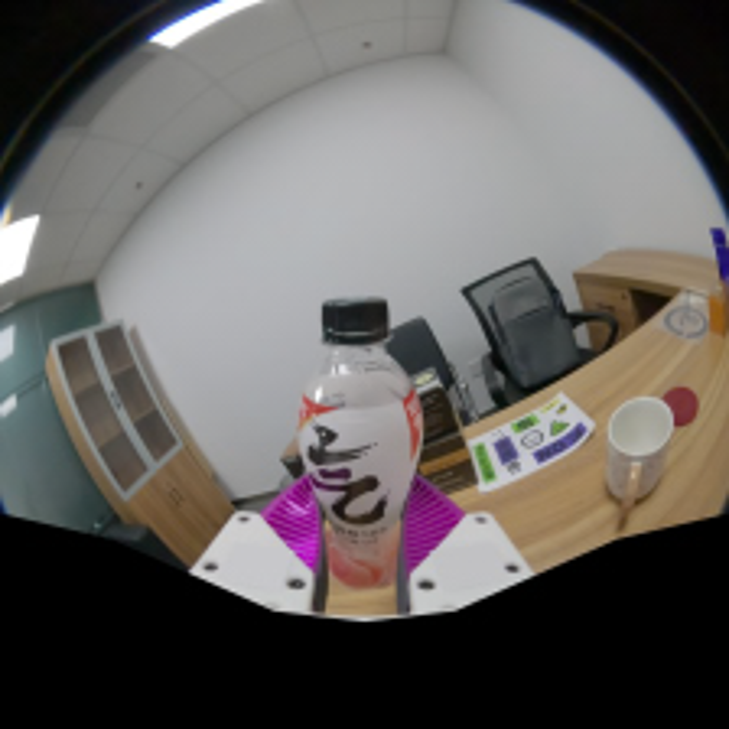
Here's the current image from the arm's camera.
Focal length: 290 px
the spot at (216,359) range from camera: 1.7 meters
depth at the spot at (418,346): 1.3 meters
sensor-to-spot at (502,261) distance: 1.4 meters
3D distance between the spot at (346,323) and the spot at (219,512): 2.4 meters
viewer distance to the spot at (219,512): 1.8 meters
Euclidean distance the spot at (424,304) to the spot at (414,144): 1.0 meters
